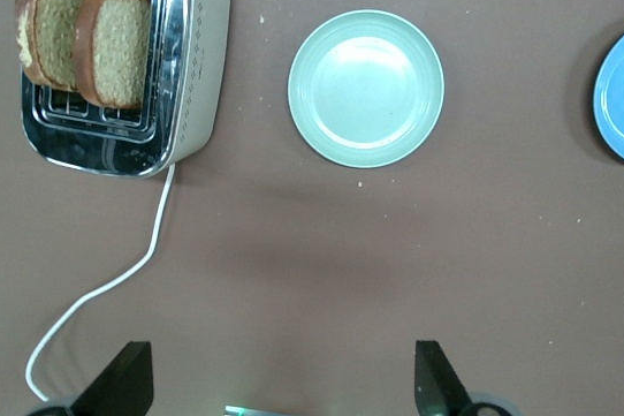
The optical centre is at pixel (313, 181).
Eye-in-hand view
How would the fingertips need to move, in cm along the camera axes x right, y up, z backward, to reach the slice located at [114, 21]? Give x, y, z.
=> (-16.2, 20.0, -21.9)
